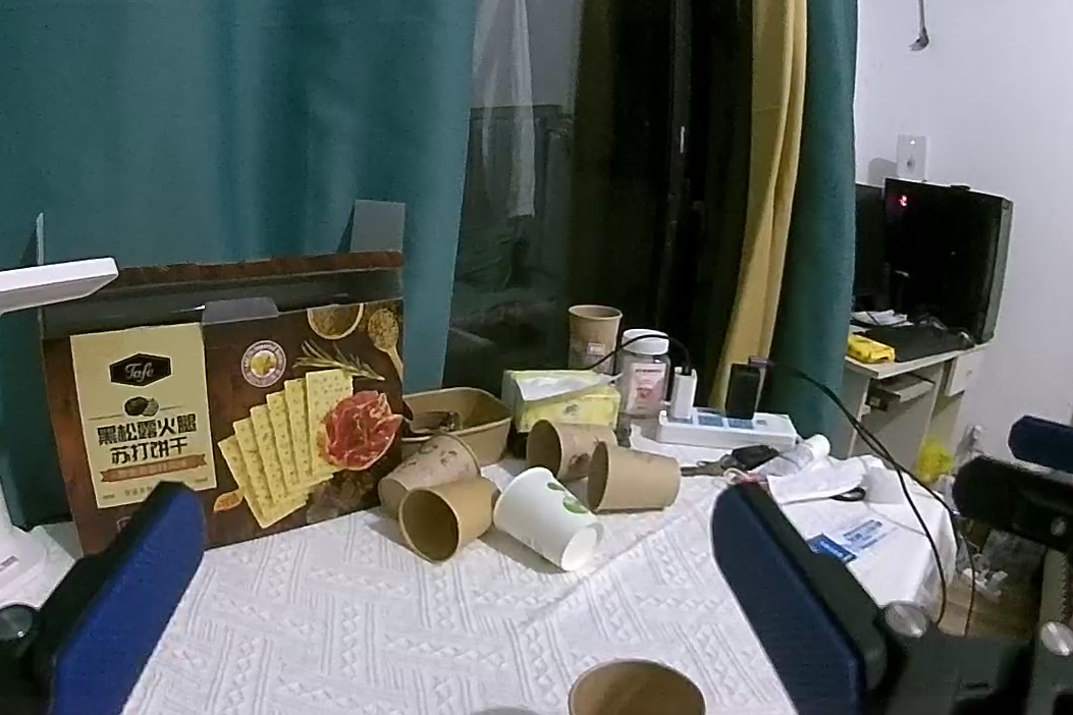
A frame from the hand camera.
[request] Estimate depth: the white cup at (539, 511). I need it in inches.
[reply] ~20.4 inches
[request] The white cup at (539, 511): how wide (inches)?
[reply] ~2.3 inches
[request] Please report the distance between the lens and the brown paper cup at (635, 714). I need it in inches.
[reply] ~11.8 inches
